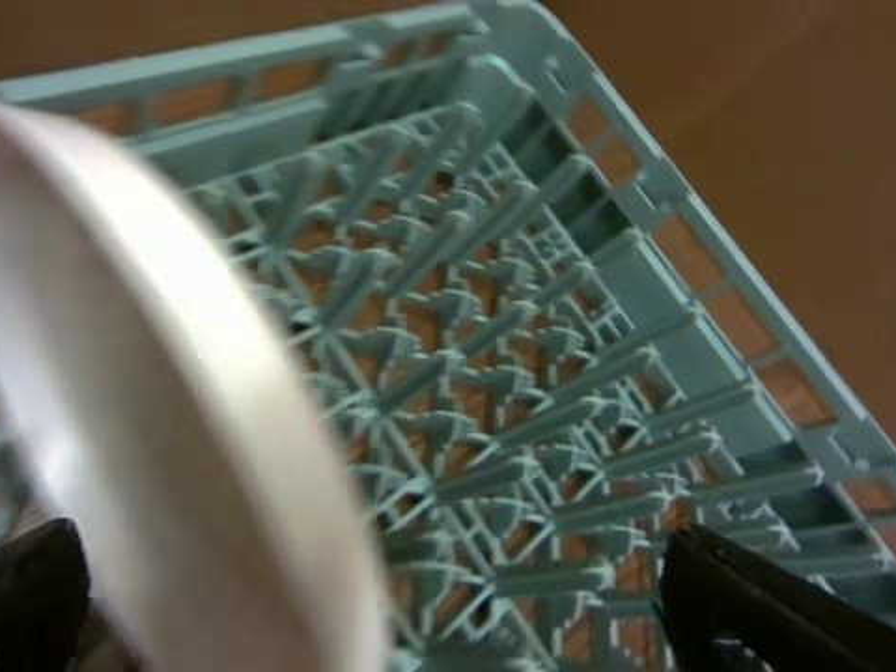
the dish rack at (564, 320) fingertip range: 328 mm
